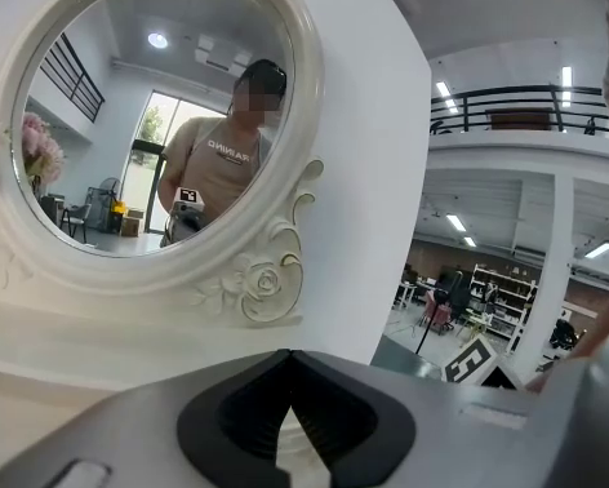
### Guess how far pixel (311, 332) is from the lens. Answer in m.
0.469 m.

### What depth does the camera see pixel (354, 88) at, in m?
0.411 m.

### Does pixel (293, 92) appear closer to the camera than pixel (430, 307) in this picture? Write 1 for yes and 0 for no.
1

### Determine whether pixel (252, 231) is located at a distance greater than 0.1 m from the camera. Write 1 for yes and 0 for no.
1

